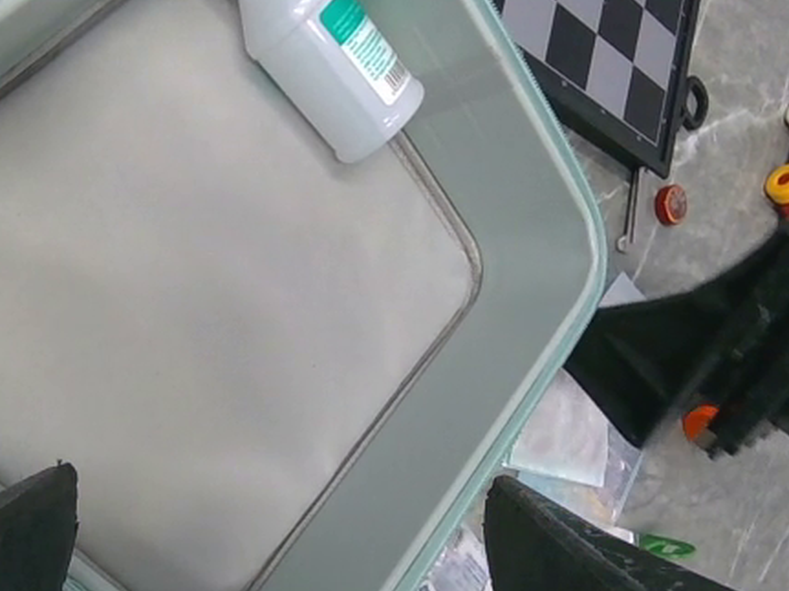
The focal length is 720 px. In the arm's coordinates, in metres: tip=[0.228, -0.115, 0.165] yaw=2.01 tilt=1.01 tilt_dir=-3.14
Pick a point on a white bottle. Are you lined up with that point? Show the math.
White bottle: at (319, 41)
Spot straight below the gripper: (77, 442)
Error right in the picture: about 0.078 m
Error up in the picture: about 0.156 m
Picture right, in the arm's axes = (cos(yaw), sin(yaw)) = (cos(2.01), sin(2.01)) = (-0.425, 0.905)
Picture up, in the arm's axes = (-sin(yaw), cos(yaw)) = (-0.905, -0.425)
Move = error right * picture right + error up * picture up = 0.078 * (-0.425, 0.905) + 0.156 * (-0.905, -0.425) = (-0.174, 0.004) m
New position = tip + move = (0.228, -0.115) + (-0.174, 0.004) = (0.054, -0.111) m
Length of the move = sqrt((-0.174)^2 + 0.004^2) = 0.174 m
Lined up (within 0.02 m)? 0.174 >= 0.02, so no
